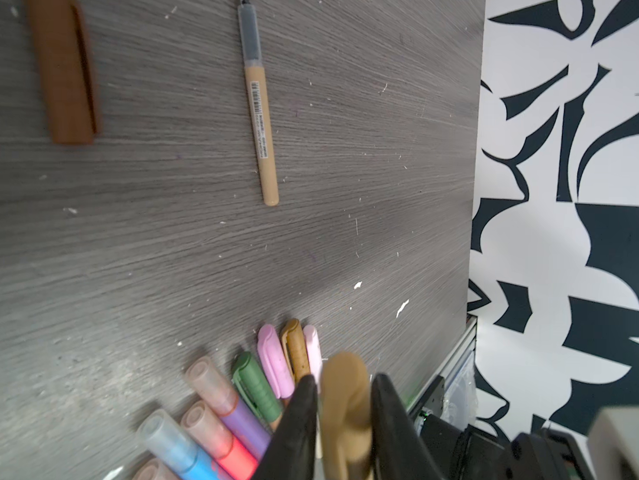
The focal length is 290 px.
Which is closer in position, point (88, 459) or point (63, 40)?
point (63, 40)

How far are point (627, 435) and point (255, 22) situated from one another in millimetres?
228

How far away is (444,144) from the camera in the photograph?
0.42 metres

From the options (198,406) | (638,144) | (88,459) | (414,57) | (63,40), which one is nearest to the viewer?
(63,40)

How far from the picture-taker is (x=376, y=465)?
7.7 centimetres

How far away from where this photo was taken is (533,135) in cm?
51.3

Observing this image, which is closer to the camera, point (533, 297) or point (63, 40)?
point (63, 40)

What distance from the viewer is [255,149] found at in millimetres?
193

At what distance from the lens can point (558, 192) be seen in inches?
19.80

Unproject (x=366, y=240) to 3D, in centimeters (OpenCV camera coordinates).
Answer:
(5.0, 0.0, 29.9)

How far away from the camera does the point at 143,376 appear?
16.6 centimetres

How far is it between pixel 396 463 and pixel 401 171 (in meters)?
0.31

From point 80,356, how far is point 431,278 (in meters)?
0.41

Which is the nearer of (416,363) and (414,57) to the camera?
(414,57)

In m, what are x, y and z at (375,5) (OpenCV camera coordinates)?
(0.053, -0.208, 0.263)

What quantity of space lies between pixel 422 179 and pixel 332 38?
0.21m

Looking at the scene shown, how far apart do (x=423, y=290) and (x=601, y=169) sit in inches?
14.86

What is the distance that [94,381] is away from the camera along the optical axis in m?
0.15

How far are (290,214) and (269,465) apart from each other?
172 millimetres

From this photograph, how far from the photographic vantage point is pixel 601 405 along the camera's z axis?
51.9 cm

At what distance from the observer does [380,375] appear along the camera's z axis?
91 mm

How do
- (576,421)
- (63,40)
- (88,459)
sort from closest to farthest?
1. (63,40)
2. (88,459)
3. (576,421)

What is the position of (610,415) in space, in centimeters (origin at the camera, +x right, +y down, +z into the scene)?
(8.3, 4.7, 7.9)
